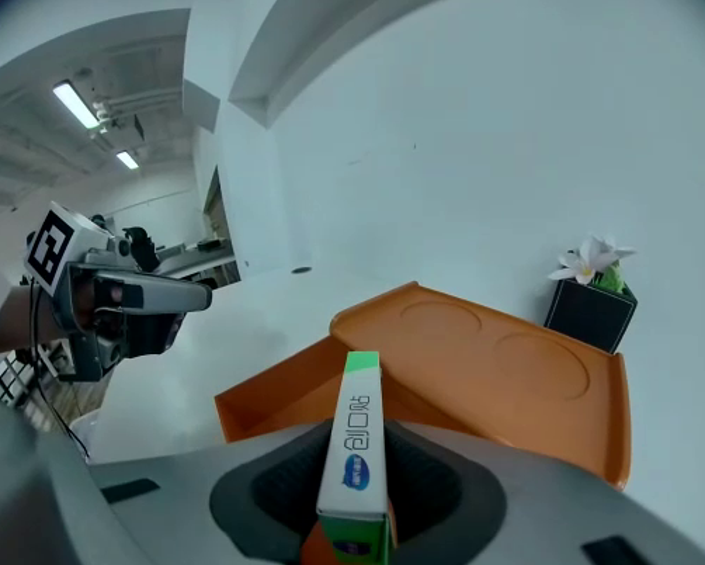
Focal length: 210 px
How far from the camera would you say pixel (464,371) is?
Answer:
151 mm
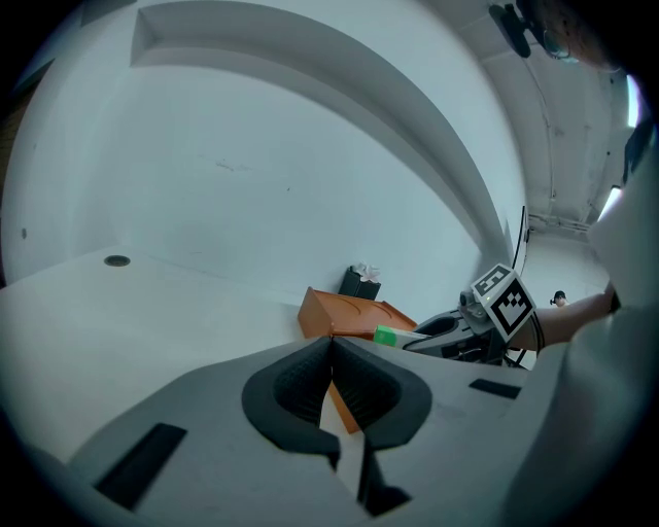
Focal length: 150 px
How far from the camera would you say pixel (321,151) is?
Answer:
423 mm
